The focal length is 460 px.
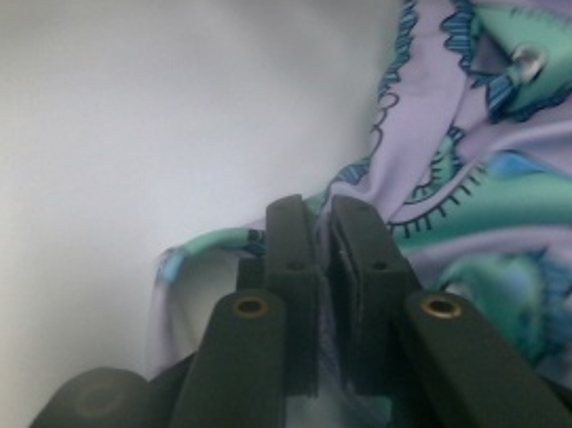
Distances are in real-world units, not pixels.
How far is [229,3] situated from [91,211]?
0.309 feet

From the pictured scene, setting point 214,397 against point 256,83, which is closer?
point 214,397

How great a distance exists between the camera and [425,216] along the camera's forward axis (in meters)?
0.102

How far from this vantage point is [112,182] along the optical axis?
0.139 meters

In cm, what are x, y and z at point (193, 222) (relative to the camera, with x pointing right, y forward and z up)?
(-2.7, 13.3, -0.2)

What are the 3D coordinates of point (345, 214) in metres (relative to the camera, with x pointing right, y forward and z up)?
(0.012, 0.092, 0.000)

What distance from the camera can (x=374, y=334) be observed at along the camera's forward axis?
0.242 ft

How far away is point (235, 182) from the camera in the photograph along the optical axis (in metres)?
0.137

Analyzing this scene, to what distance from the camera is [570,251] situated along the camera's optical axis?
0.313ft

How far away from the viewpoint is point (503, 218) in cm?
10.0

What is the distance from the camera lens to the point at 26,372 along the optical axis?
11.8cm

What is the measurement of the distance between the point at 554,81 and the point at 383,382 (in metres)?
0.093

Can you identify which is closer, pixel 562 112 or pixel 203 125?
pixel 562 112

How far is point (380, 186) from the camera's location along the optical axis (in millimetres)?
107

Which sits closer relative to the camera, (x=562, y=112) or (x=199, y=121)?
(x=562, y=112)

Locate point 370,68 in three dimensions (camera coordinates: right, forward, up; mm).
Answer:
(28, 154, 49)

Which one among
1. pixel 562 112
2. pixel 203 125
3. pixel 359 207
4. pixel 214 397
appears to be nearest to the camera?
pixel 214 397

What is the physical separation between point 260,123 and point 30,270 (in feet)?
0.263

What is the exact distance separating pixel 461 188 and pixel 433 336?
0.050 m

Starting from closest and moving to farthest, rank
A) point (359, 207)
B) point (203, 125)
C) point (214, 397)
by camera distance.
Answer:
point (214, 397) < point (359, 207) < point (203, 125)

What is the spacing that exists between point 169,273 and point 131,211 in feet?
0.130

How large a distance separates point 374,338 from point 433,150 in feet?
0.186

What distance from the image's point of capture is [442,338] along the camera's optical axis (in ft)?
0.201
